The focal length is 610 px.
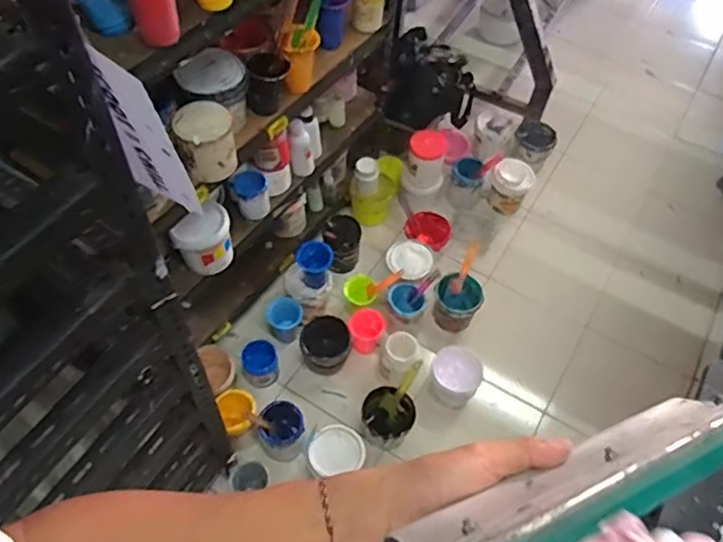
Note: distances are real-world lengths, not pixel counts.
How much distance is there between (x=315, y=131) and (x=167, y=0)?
622 mm

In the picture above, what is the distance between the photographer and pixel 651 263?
1.700 m

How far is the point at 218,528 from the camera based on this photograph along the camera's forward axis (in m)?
0.370

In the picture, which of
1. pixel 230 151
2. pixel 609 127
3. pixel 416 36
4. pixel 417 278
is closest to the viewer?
pixel 230 151

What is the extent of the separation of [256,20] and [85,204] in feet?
2.613

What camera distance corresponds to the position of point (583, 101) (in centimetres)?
199.6

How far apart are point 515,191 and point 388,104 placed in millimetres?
436

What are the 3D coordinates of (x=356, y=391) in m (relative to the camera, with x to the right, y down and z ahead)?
(-0.012, 0.287, 1.453)

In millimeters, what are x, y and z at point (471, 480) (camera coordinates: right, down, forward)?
(65, 124, 361)

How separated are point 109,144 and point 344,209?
1.243 metres

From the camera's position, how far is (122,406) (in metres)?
0.874

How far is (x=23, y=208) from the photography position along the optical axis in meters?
0.524

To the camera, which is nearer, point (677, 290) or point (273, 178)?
point (273, 178)

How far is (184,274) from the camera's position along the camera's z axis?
4.462 feet

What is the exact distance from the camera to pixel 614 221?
180.2cm

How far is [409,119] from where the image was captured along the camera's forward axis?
174.4 centimetres

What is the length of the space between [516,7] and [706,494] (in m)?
1.450

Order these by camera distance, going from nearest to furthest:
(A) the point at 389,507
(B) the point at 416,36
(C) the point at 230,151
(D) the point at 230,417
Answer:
(A) the point at 389,507 < (C) the point at 230,151 < (D) the point at 230,417 < (B) the point at 416,36

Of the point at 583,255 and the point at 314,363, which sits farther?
the point at 583,255

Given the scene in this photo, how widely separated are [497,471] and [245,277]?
4.161 ft

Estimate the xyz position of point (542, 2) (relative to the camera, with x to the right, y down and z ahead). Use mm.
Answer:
(652, -966, 2197)

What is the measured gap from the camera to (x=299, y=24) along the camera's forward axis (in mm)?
1178
